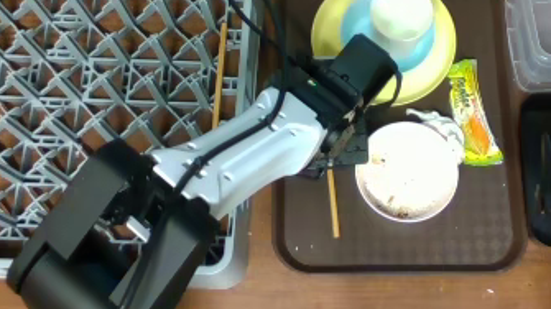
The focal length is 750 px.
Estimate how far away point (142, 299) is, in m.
0.45
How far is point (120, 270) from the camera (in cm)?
47.8
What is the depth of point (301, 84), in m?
0.65
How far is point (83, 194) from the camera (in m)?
0.46
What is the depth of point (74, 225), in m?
0.46
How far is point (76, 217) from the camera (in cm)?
46.4
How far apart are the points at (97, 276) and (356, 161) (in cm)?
38.8
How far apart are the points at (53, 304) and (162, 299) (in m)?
0.07
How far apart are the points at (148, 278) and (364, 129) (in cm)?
40.1
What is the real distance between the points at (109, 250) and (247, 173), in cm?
10.6
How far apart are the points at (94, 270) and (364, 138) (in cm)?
39.7
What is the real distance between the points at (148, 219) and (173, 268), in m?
0.06
